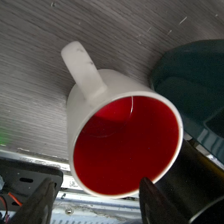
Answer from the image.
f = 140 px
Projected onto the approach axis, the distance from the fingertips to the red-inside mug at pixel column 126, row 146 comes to 6cm.
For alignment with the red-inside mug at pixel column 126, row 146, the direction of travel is right.
